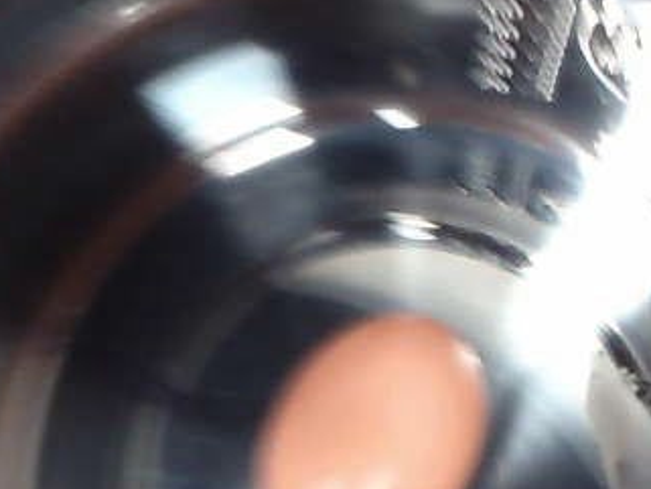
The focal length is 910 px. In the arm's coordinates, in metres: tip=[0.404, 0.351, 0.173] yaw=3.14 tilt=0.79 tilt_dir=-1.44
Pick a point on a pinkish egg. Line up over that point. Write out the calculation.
Pinkish egg: pixel (372, 441)
Spot straight below the gripper: (320, 459)
Offset right in the picture: about 0.011 m
Offset up in the picture: about 0.003 m
Picture right, in the arm's axes = (cos(yaw), sin(yaw)) = (cos(3.14), sin(3.14)) = (-1.000, 0.002)
Picture up, in the arm's axes = (-sin(yaw), cos(yaw)) = (-0.002, -1.000)
Move = offset right * picture right + offset up * picture up = 0.011 * (-1.000, 0.002) + 0.003 * (-0.002, -1.000) = (-0.011, -0.003) m
Goal = tip + move = (0.404, 0.351) + (-0.011, -0.003) = (0.393, 0.348) m
Distance to move = sqrt((-0.011)^2 + (-0.003)^2) = 0.011 m
Lined up before the move (within 0.02 m)? 0.011 < 0.02, so yes
